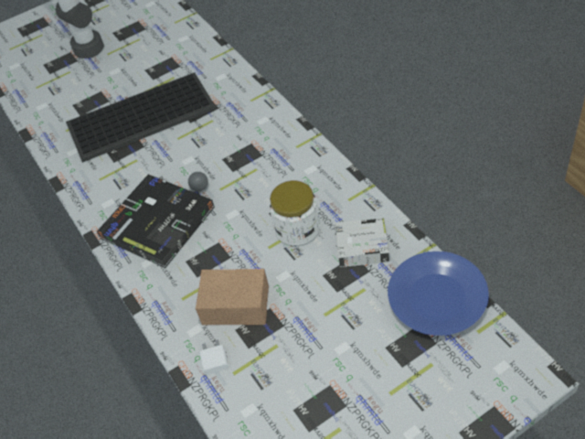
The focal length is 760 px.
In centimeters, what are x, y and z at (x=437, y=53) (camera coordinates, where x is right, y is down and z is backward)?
(50.3, -57.6, -260.4)

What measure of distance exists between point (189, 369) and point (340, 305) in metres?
0.272

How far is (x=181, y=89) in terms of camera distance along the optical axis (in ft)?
5.477

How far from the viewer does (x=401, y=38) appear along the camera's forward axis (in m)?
2.676

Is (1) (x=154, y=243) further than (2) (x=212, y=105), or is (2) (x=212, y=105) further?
(2) (x=212, y=105)

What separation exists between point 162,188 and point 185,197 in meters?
0.054

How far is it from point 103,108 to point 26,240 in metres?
0.800

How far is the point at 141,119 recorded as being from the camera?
1.619 metres

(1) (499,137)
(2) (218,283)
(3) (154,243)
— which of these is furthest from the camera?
(1) (499,137)

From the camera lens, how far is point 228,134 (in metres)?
1.582

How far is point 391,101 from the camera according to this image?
248.0 centimetres

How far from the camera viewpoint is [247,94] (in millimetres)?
1654

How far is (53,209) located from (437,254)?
4.742ft

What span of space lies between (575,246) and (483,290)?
2.990ft

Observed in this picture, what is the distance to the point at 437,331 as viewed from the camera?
121.4cm

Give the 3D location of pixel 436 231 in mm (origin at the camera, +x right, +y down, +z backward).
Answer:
(408, 35, -2127)

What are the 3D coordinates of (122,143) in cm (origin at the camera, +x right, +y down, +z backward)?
(-35.3, -15.9, -158.8)

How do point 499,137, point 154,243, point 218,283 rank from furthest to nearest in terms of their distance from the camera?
point 499,137 → point 154,243 → point 218,283

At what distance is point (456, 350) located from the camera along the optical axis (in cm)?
120.8

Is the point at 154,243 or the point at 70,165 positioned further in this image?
the point at 70,165

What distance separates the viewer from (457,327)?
1.214 metres

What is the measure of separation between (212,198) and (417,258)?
0.423m
